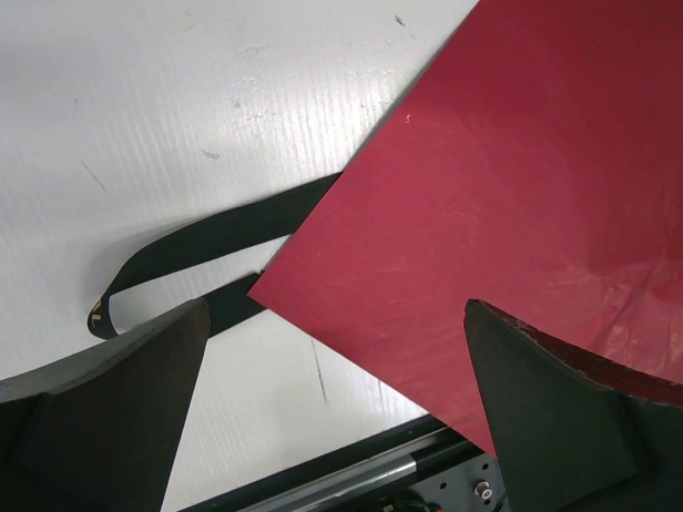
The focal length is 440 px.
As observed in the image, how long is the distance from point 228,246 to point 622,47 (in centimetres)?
29.7

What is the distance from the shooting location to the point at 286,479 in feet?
0.996

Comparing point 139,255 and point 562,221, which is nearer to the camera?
point 139,255

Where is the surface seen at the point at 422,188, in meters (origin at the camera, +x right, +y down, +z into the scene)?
(0.051, -0.042, 0.275)

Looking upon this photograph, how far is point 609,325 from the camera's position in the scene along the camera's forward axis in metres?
0.364

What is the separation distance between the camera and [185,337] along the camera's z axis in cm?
12.9

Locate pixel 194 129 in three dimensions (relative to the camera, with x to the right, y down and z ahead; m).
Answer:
(-0.075, -0.065, 0.222)

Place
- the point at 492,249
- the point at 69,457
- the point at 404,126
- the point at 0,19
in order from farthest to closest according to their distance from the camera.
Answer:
the point at 492,249 > the point at 404,126 > the point at 0,19 > the point at 69,457

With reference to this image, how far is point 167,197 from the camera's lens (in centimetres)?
22.6

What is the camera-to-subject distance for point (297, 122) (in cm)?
23.9

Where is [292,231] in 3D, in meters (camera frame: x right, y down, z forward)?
(-0.029, -0.014, 0.253)

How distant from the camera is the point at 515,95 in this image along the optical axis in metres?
0.280

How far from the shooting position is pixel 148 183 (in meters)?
0.221

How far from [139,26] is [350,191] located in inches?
5.30

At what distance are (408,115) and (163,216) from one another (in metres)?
0.151

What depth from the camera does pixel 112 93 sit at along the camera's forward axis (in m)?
0.206

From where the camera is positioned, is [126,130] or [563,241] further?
[563,241]

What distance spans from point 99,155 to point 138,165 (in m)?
0.018

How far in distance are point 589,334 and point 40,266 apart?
38.8 cm

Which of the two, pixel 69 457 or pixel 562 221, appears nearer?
pixel 69 457

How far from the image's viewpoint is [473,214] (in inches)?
11.52

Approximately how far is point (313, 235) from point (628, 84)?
0.252 meters

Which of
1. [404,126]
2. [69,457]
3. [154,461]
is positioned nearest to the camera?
[69,457]
